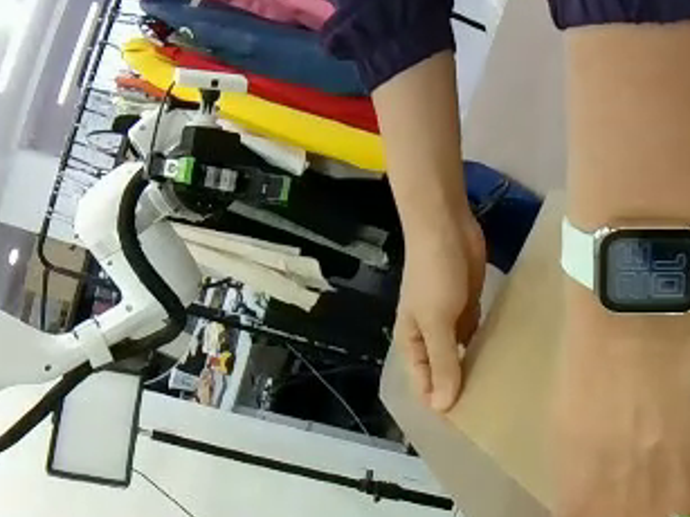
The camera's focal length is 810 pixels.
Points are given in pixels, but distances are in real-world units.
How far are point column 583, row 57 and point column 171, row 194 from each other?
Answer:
0.615 m.
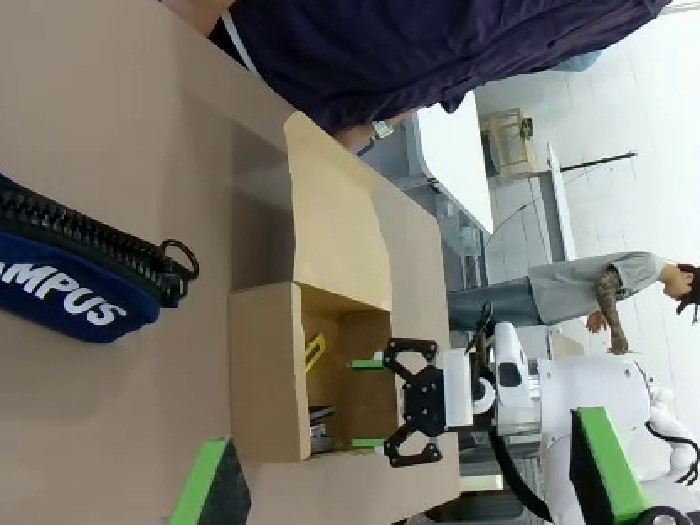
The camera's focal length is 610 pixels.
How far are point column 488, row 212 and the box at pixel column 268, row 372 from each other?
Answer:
1.236 m.
